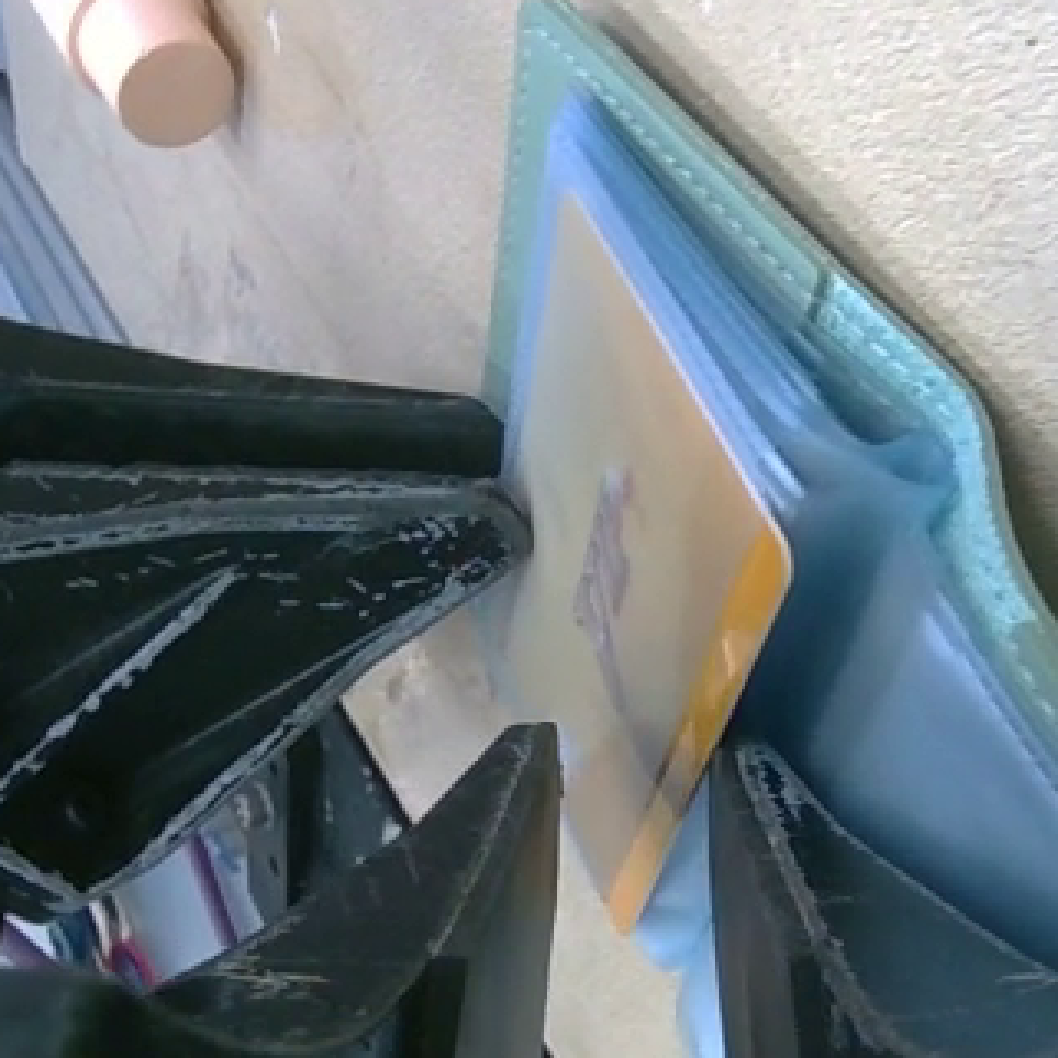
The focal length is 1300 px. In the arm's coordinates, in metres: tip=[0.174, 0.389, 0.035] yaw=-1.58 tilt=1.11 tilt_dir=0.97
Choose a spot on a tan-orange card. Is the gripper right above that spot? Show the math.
Tan-orange card: pixel (650, 591)
Going straight down, the gripper lands at: (670, 740)
Offset right in the image ~ -0.002 m
Offset up in the image ~ 0.018 m
Image right, in the arm's axes = (cos(yaw), sin(yaw)) = (cos(-1.58), sin(-1.58)) = (-0.009, -1.000)
Image up, in the arm's axes = (-sin(yaw), cos(yaw)) = (1.000, -0.009)
Move = offset right * image right + offset up * image up = -0.002 * (-0.009, -1.000) + 0.018 * (1.000, -0.009) = (0.018, 0.002) m
Goal = tip + move = (0.174, 0.389) + (0.018, 0.002) = (0.192, 0.391) m
Distance to move = sqrt(0.018**2 + 0.002**2) = 0.018 m
Lined up (within 0.02 m)? 0.018 < 0.02, so yes
